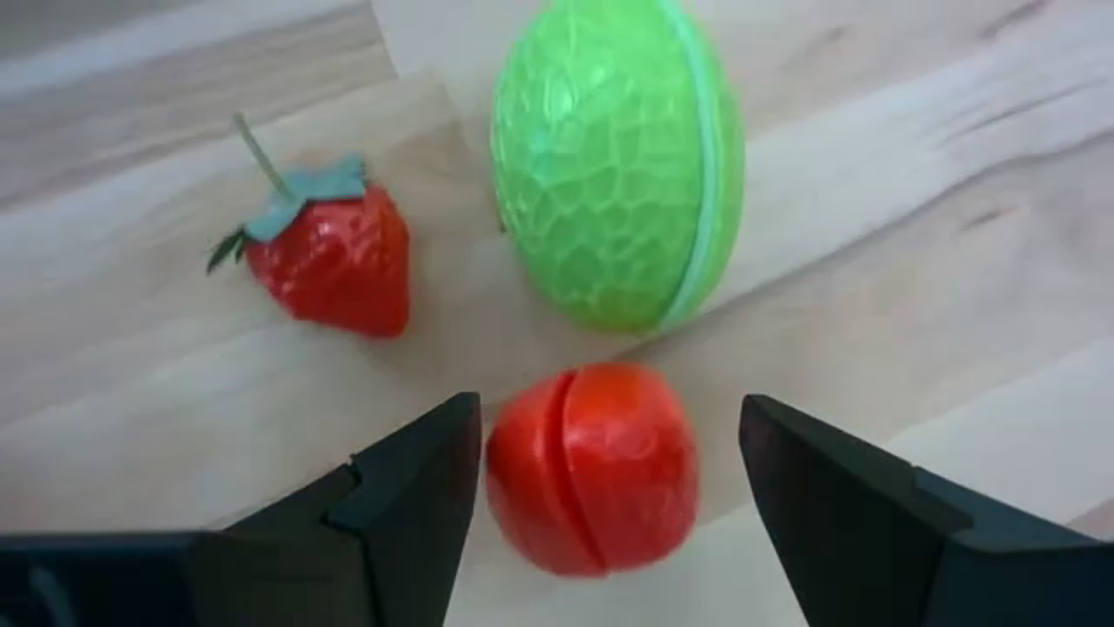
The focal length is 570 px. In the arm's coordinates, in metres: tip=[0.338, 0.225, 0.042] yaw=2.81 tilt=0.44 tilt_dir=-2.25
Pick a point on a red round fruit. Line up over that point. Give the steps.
Red round fruit: at (592, 469)
Where the gripper would land: (613, 417)
Error right in the image ~ -0.006 m
Error up in the image ~ -0.008 m
Image right, in the arm's axes = (cos(yaw), sin(yaw)) = (cos(2.81), sin(2.81)) = (-0.946, 0.326)
Image up, in the arm's axes = (-sin(yaw), cos(yaw)) = (-0.326, -0.946)
Move = error right * image right + error up * image up = -0.006 * (-0.946, 0.326) + (-0.008) * (-0.326, -0.946) = (0.008, 0.006) m
Target = tip + move = (0.338, 0.225) + (0.008, 0.006) = (0.346, 0.231) m
Length of the move = sqrt(0.008**2 + 0.006**2) = 0.010 m
Lined up already (within 0.02 m)? 0.010 < 0.02, so yes
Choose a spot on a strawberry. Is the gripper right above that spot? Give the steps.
Strawberry: at (328, 258)
Where the gripper would land: (613, 417)
Error right in the image ~ -0.054 m
Error up in the image ~ 0.031 m
Image right, in the arm's axes = (cos(yaw), sin(yaw)) = (cos(2.81), sin(2.81)) = (-0.946, 0.326)
Image up, in the arm's axes = (-sin(yaw), cos(yaw)) = (-0.326, -0.946)
Move = error right * image right + error up * image up = -0.054 * (-0.946, 0.326) + 0.031 * (-0.326, -0.946) = (0.041, -0.047) m
Target = tip + move = (0.338, 0.225) + (0.041, -0.047) = (0.379, 0.178) m
Length of the move = sqrt(0.041**2 + (-0.047)**2) = 0.062 m
Lined up (within 0.02 m)? 0.062 >= 0.02, so no
